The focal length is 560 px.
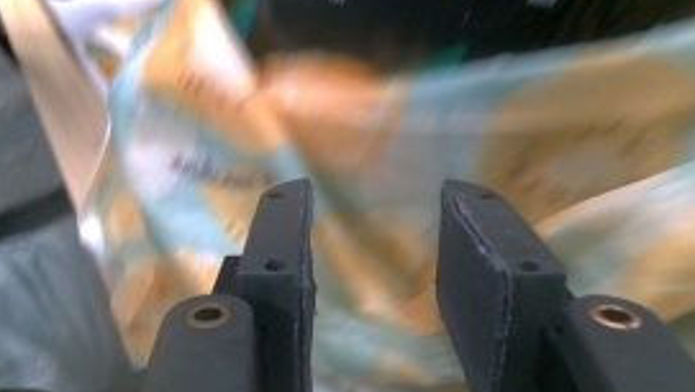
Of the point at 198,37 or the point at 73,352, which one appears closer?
the point at 198,37

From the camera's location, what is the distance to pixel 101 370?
0.324 metres

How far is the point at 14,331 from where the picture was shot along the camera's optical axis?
1.059 feet

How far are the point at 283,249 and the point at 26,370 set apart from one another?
295mm

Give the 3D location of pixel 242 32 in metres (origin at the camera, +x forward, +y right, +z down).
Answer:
(0.215, -0.041, -0.064)

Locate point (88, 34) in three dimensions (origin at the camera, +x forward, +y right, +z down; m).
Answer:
(0.327, -0.156, -0.097)

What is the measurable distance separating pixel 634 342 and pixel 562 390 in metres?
0.012

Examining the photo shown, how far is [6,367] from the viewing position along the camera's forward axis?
30.3cm

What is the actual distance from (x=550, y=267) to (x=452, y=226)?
25 mm

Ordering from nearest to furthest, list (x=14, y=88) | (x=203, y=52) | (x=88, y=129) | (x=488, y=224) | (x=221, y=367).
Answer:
(x=221, y=367) < (x=488, y=224) < (x=203, y=52) < (x=88, y=129) < (x=14, y=88)

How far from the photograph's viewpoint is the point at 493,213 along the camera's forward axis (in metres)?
0.096

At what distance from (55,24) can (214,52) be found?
206 mm

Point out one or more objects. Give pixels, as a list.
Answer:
- blurred orange-and-teal cloth (603, 142)

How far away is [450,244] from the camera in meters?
0.106

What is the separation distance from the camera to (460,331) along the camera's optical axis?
9.5 centimetres

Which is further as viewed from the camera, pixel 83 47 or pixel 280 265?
pixel 83 47

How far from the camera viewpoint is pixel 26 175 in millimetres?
1287

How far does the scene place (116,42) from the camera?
1.012 ft
